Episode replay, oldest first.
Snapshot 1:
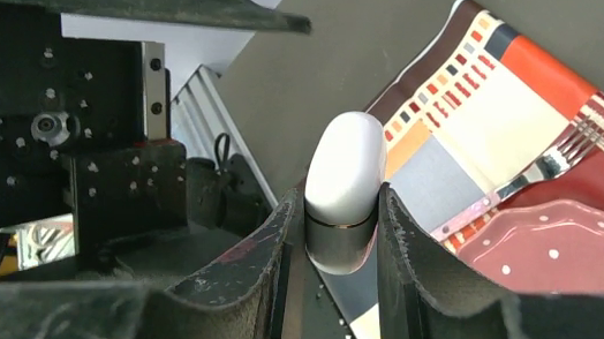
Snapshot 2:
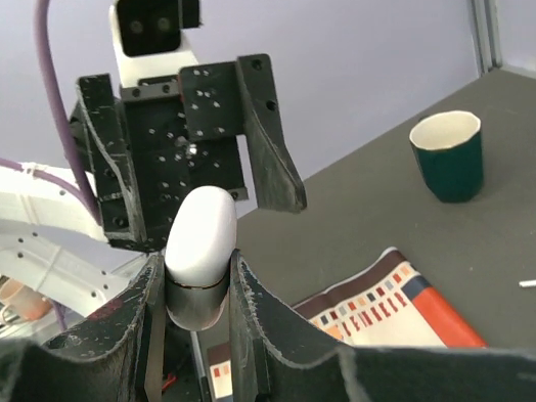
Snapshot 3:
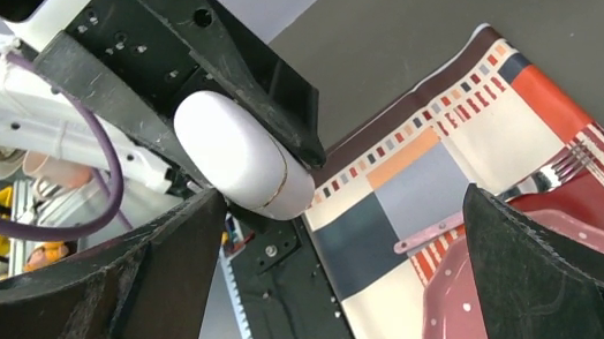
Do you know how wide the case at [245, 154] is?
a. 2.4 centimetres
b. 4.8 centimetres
a. 2.4 centimetres

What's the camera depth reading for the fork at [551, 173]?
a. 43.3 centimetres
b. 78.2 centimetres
a. 43.3 centimetres

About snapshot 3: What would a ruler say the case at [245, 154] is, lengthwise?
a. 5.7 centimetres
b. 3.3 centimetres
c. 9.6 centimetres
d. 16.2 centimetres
a. 5.7 centimetres

